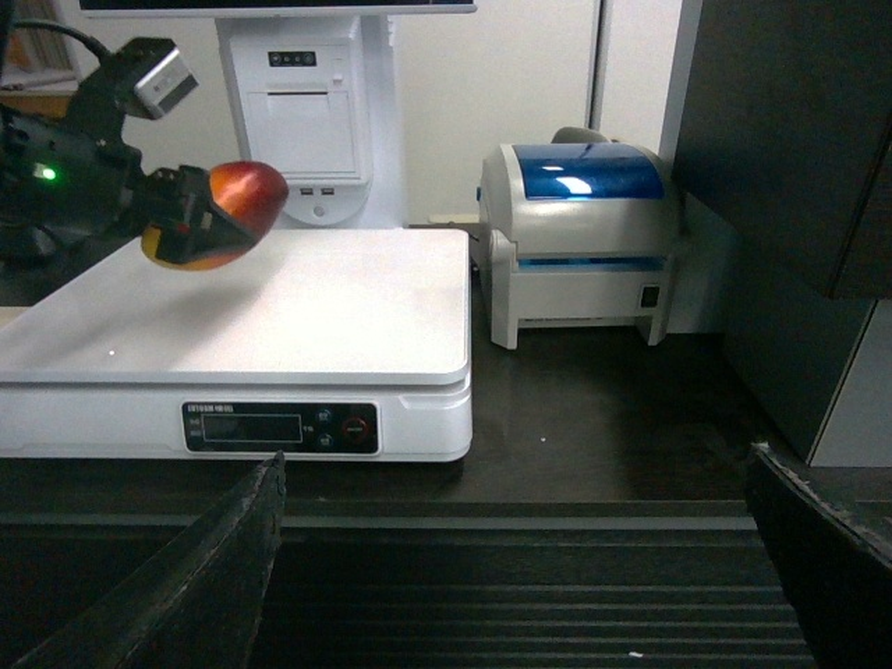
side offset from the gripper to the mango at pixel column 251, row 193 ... left 6 inches
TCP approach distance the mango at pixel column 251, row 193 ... 12 inches
